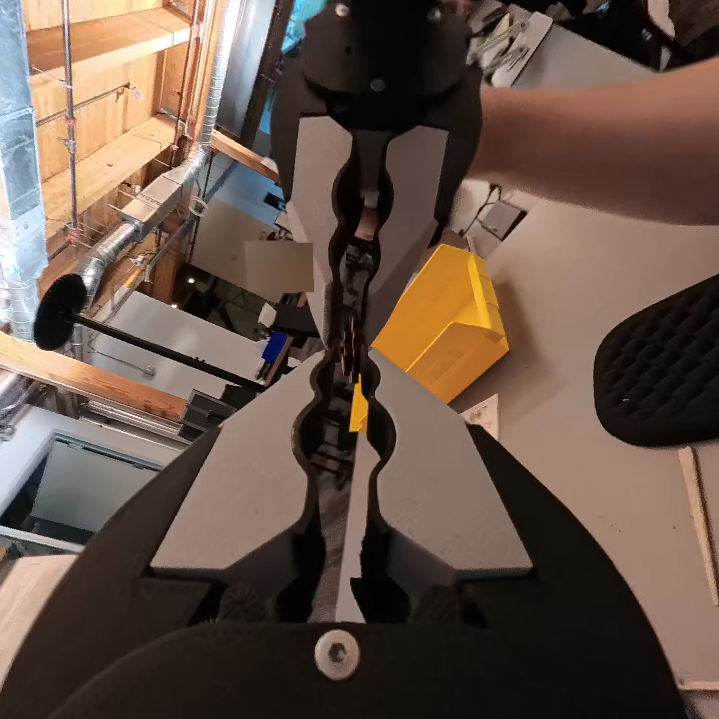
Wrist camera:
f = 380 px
<question>Which is the closer of the two, the spot at pixel 331,452 or the spot at pixel 677,311? Reply in plain English.</question>
<answer>The spot at pixel 677,311 sits closer.</answer>
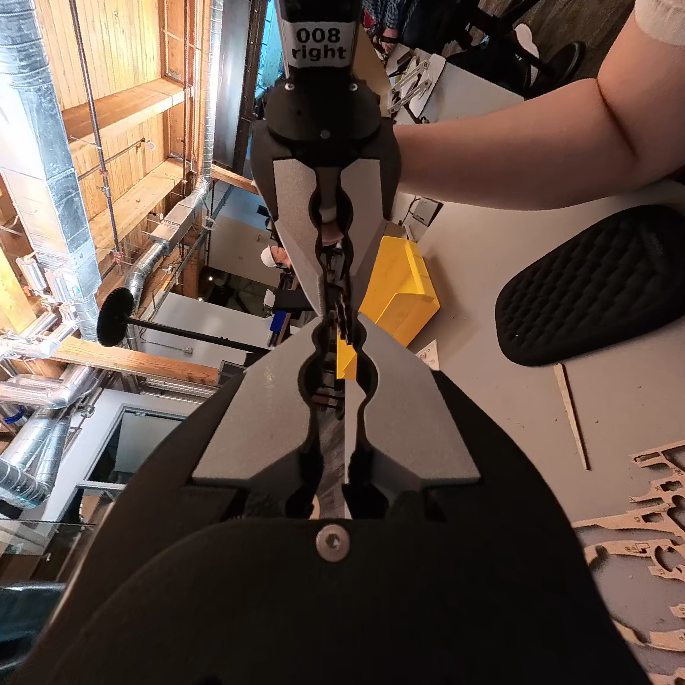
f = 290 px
<question>Which is the closer of the two, the spot at pixel 113,392 or the spot at pixel 355,300? Reply in plain English.</question>
<answer>The spot at pixel 355,300 sits closer.</answer>
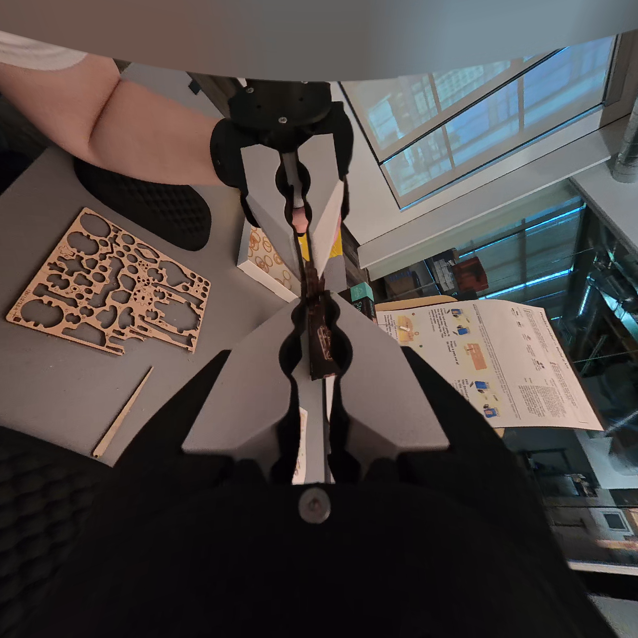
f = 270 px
<question>Which is the closer of the two, the grey table near 69,379 or the black mat near 155,203? Reply in plain English.</question>
<answer>The grey table sits closer.</answer>
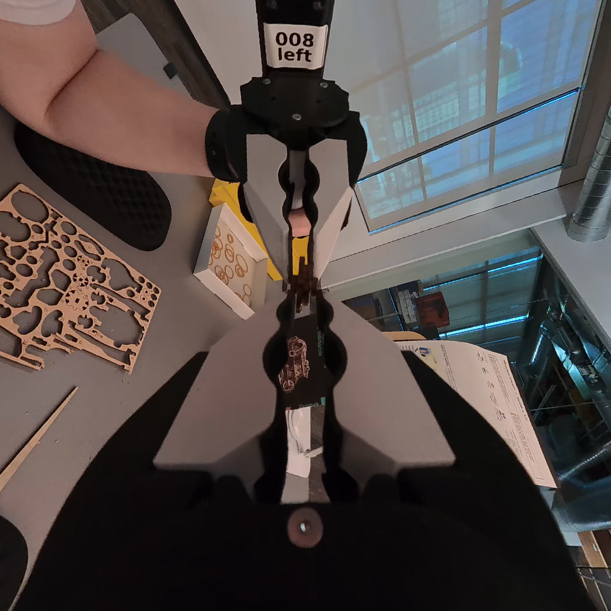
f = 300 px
<question>Which is the closer of the two, the spot at pixel 192,297 or the spot at pixel 455,183? Reply in plain English.</question>
<answer>The spot at pixel 192,297 sits closer.</answer>
